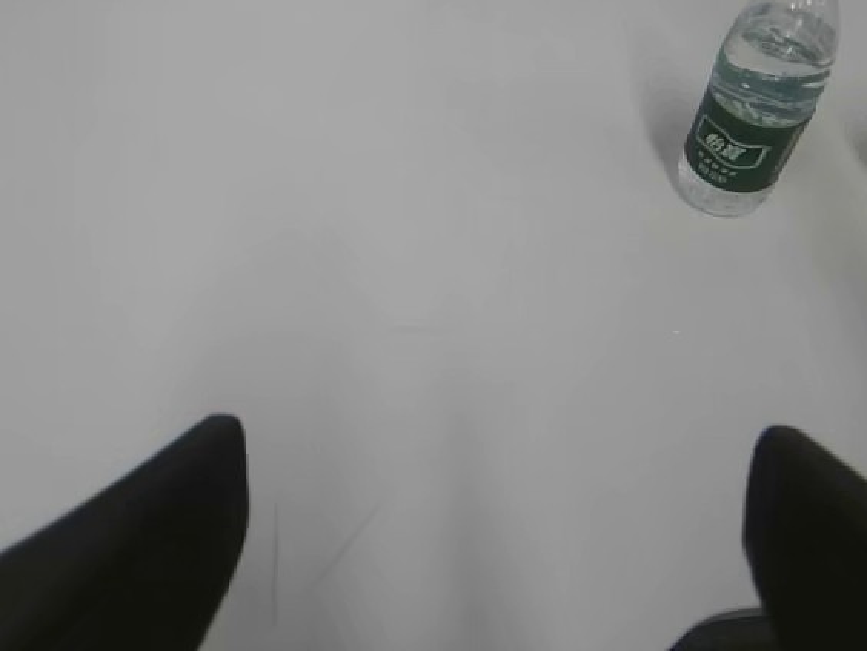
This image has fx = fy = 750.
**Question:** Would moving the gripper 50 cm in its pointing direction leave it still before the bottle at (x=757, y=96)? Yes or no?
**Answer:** No

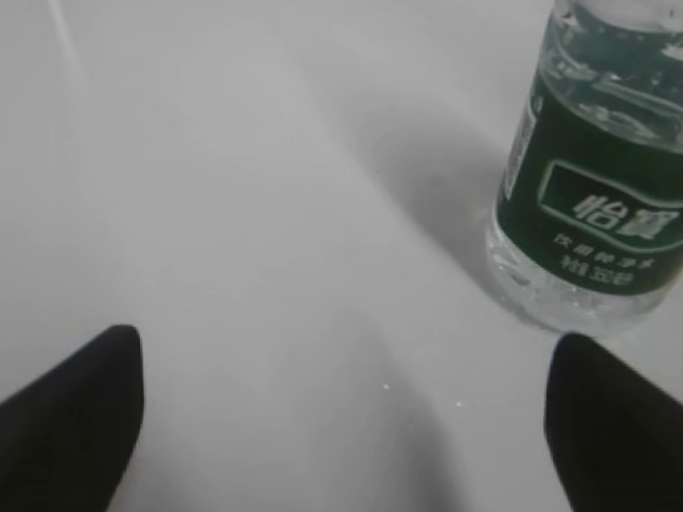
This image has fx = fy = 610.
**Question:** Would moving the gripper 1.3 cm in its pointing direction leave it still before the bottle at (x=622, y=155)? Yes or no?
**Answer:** Yes

